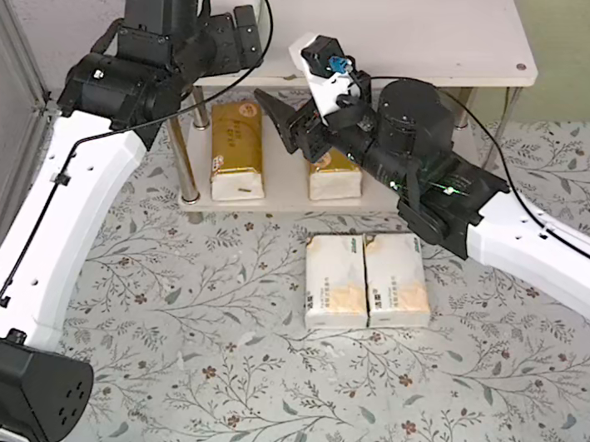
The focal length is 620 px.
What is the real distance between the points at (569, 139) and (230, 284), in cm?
68.4
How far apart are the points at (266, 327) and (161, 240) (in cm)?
23.7
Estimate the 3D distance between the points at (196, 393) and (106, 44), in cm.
53.5
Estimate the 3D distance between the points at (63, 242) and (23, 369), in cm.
9.1
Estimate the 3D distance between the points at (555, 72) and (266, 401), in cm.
71.7
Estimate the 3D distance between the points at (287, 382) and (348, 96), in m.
0.46
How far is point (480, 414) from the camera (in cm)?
84.7
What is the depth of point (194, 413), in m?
0.85
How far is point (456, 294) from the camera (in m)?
0.96
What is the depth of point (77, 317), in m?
0.94
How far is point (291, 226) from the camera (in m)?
1.04
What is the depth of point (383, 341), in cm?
91.5
